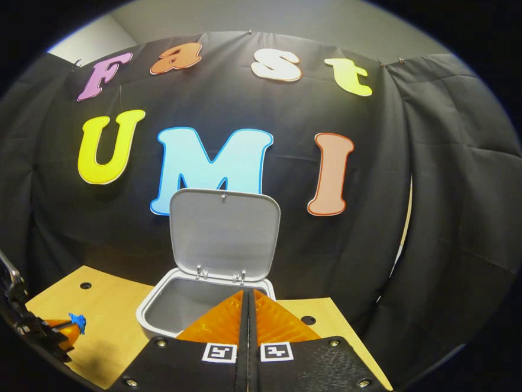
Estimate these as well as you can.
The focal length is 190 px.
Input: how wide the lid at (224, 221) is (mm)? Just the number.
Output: 185
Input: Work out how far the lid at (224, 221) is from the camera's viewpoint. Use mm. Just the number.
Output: 309
